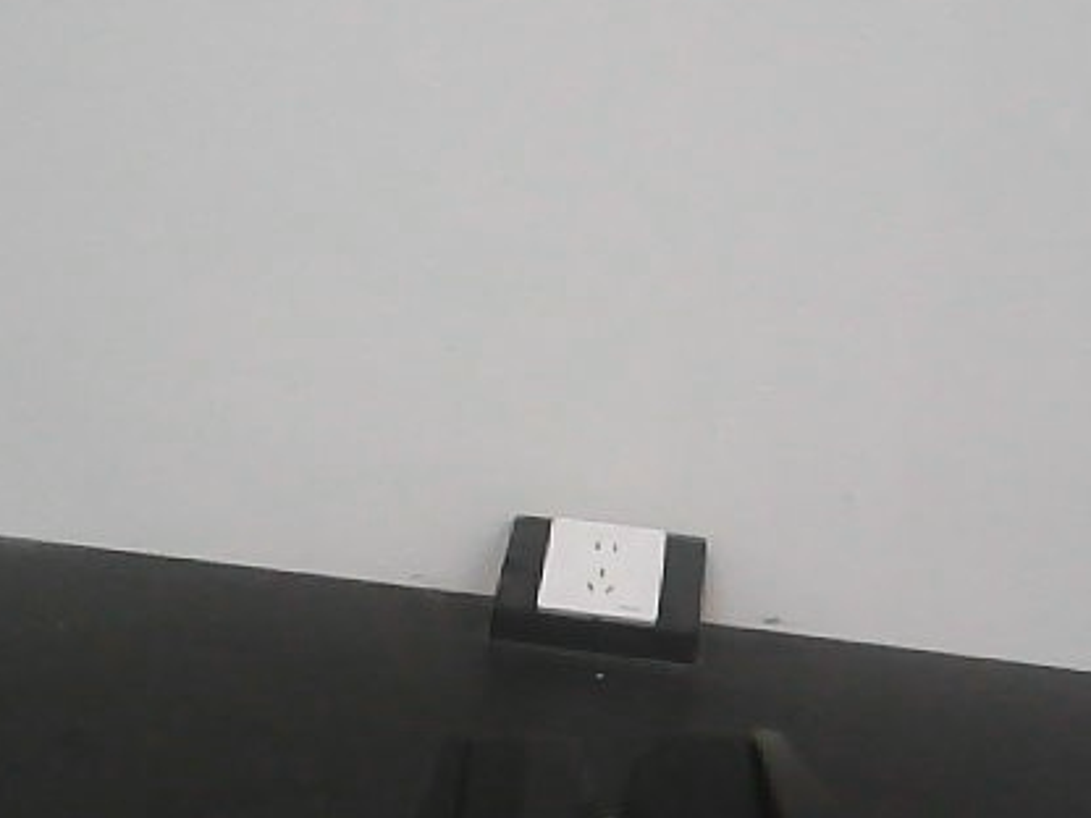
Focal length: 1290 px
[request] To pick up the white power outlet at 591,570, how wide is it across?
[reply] about 85 mm
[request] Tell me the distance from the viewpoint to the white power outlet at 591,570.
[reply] about 928 mm
